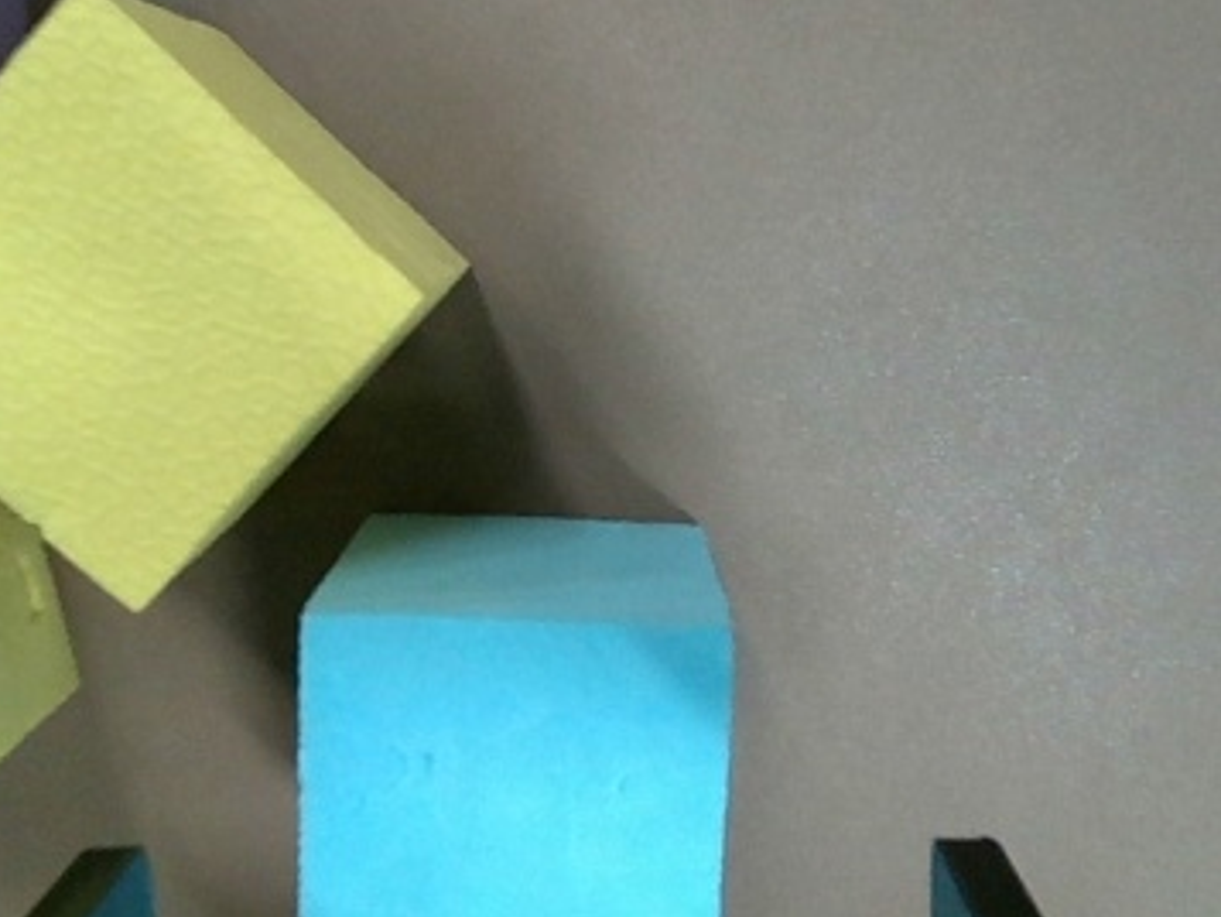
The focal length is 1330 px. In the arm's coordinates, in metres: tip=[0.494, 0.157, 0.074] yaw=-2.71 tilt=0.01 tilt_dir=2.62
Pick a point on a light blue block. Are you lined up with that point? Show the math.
Light blue block: at (514, 682)
Going straight down, the gripper lands at: (554, 785)
Offset right in the image ~ -0.005 m
Offset up in the image ~ 0.015 m
Image right, in the arm's axes = (cos(yaw), sin(yaw)) = (cos(-2.71), sin(-2.71)) = (-0.908, -0.418)
Image up, in the arm's axes = (-sin(yaw), cos(yaw)) = (0.418, -0.908)
Move = offset right * image right + offset up * image up = -0.005 * (-0.908, -0.418) + 0.015 * (0.418, -0.908) = (0.011, -0.012) m
New position = tip + move = (0.494, 0.157) + (0.011, -0.012) = (0.505, 0.145) m
Distance to move = sqrt(0.011**2 + (-0.012)**2) = 0.016 m
Lined up (within 0.02 m)? 0.016 < 0.02, so yes
